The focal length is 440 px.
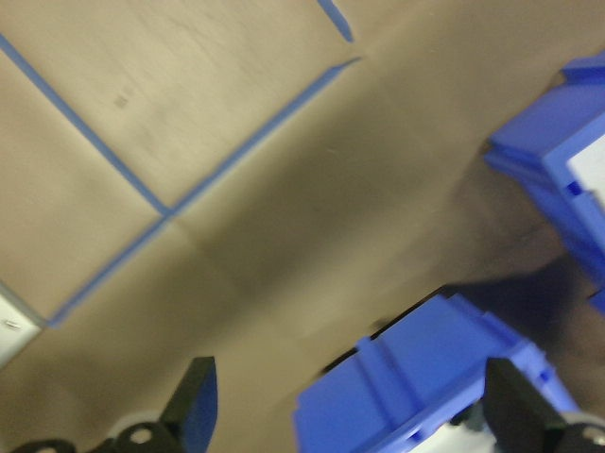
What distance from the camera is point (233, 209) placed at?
406 mm

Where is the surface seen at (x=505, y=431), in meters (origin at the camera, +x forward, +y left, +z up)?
(0.122, -0.056, -0.058)

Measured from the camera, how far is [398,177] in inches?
15.73

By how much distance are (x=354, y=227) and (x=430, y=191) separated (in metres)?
0.08

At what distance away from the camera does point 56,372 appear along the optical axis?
462 mm

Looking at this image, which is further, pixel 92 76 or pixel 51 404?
pixel 51 404

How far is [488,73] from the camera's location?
36.6 cm

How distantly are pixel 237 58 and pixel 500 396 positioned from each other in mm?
325

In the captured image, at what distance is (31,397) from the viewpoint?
0.47 metres

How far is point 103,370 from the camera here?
0.46 m

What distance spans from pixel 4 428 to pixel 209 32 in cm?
48.0

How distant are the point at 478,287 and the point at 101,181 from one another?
1.205ft

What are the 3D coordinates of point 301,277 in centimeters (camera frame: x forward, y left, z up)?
(42.6, 0.5, -5.0)

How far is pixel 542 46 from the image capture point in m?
0.35

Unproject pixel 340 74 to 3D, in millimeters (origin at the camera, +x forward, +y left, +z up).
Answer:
(369, -29, 129)

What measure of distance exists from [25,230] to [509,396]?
437mm

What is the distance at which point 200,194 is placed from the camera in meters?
0.40

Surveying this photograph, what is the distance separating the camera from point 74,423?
0.48 metres

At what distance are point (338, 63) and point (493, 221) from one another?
0.20m

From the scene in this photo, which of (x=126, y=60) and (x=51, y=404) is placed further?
(x=51, y=404)

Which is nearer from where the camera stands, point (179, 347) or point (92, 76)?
point (92, 76)
